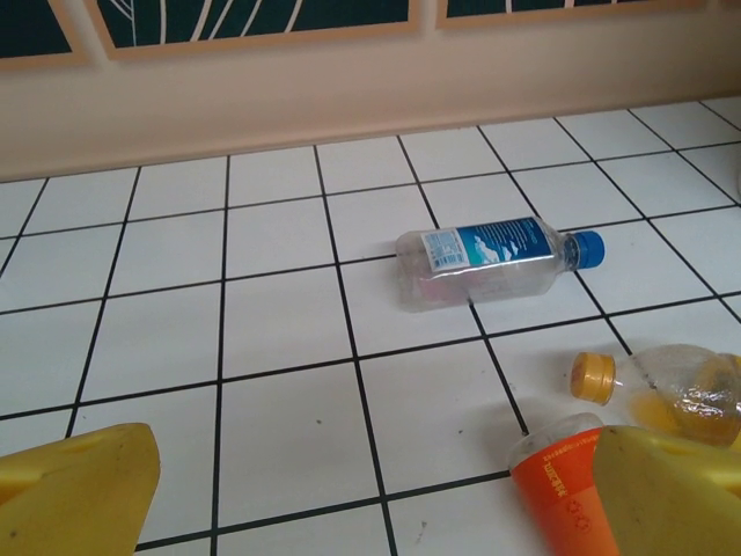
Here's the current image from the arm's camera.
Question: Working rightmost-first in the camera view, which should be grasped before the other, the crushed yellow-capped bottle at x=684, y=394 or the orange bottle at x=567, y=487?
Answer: The crushed yellow-capped bottle.

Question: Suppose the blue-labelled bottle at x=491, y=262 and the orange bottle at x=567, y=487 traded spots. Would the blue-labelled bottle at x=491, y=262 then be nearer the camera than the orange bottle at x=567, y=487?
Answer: Yes.

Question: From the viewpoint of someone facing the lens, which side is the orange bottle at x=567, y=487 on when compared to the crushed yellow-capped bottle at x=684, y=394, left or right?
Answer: Right.

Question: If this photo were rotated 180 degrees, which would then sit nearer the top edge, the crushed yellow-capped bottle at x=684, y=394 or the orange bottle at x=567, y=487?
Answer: The orange bottle.

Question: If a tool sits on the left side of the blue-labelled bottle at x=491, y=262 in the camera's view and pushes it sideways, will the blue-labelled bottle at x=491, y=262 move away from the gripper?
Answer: Yes.

